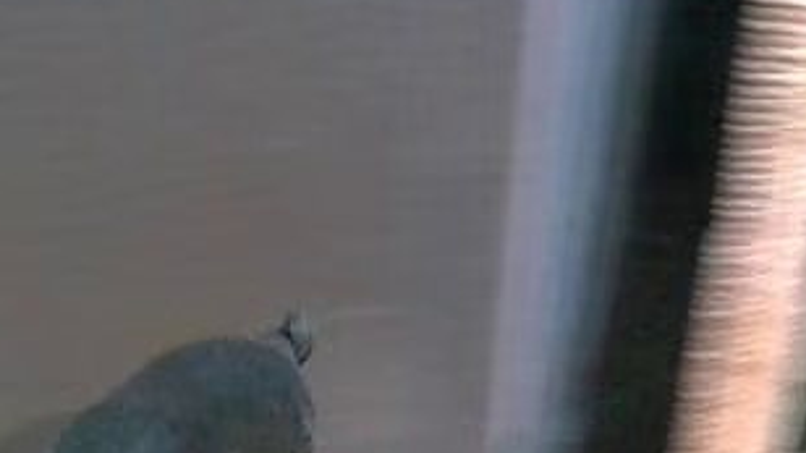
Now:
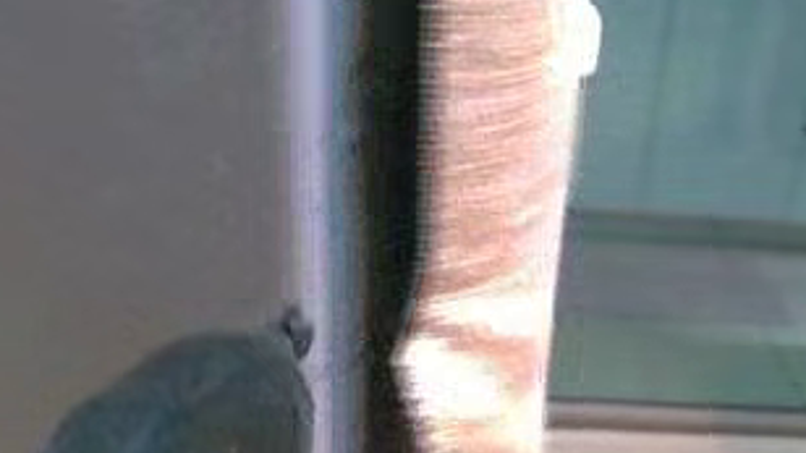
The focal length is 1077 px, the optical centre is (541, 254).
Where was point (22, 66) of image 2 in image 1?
hidden
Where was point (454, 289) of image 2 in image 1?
moved
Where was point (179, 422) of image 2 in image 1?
on the gripper
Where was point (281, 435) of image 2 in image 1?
on the gripper
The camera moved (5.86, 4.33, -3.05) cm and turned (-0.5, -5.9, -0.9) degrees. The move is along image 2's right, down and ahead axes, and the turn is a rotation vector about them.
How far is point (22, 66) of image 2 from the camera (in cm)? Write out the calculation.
Match in image 1: hidden, so can't triangulate
Estimated depth ~ 16.7 cm
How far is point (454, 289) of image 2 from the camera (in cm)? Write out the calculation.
Match in image 1: it moved, so can't triangulate
Estimated depth ~ 19.3 cm
